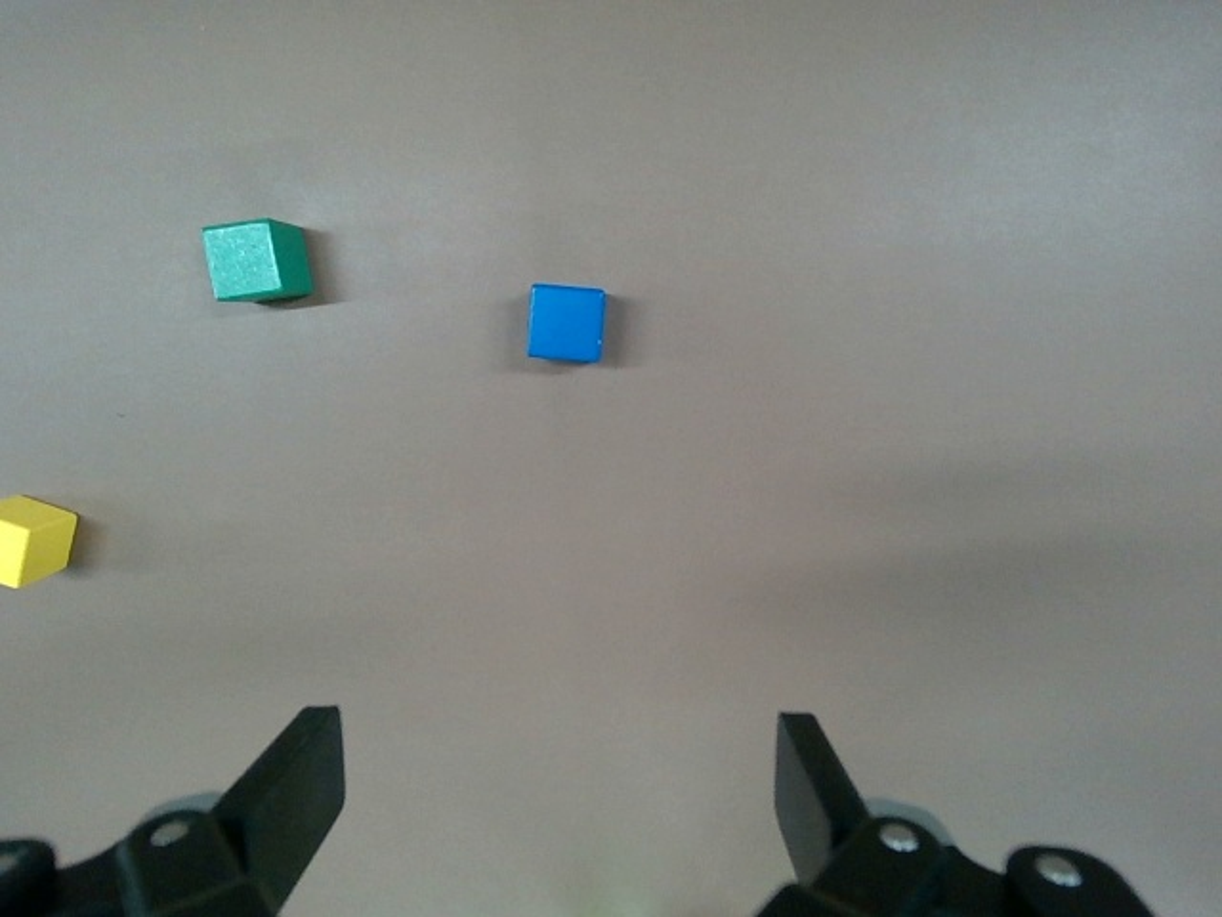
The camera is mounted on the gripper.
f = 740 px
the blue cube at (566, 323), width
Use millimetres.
50 mm
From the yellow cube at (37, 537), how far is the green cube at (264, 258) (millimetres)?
277 mm
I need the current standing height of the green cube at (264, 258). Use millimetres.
48 mm
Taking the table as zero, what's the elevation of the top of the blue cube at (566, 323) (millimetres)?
54 mm
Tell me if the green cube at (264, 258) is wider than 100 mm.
no
